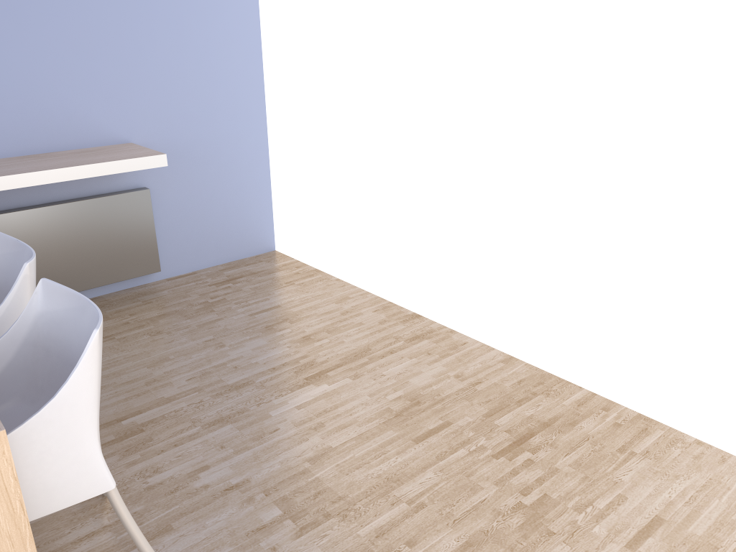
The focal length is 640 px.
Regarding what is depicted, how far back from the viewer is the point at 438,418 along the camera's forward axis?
2.49 metres

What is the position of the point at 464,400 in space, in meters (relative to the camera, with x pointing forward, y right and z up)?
(2.61, 0.40, -0.51)

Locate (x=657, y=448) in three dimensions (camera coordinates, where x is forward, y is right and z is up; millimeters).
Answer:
(2307, 1047, -623)

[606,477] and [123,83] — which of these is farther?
[123,83]

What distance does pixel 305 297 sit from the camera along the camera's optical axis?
3616 millimetres

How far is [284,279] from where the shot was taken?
389 centimetres

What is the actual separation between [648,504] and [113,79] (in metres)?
3.18

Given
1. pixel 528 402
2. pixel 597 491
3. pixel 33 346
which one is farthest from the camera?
pixel 528 402

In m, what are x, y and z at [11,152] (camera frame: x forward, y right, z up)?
(3.18, -1.78, 0.62)

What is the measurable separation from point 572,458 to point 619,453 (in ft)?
0.58

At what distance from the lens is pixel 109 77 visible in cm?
339

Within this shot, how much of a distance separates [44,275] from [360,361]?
178cm

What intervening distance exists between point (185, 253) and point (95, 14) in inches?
55.5

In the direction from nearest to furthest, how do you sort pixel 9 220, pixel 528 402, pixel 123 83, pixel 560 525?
pixel 560 525, pixel 528 402, pixel 9 220, pixel 123 83

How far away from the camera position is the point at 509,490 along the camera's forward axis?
82.9 inches

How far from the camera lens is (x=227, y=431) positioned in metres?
2.43

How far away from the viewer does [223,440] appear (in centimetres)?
238

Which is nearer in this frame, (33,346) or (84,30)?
(33,346)

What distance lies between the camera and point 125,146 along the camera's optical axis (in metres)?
3.43

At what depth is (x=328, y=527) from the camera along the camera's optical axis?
196 centimetres

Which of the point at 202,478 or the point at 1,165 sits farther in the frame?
the point at 1,165

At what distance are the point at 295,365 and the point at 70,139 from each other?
172 centimetres

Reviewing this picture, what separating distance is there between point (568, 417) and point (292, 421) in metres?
1.08
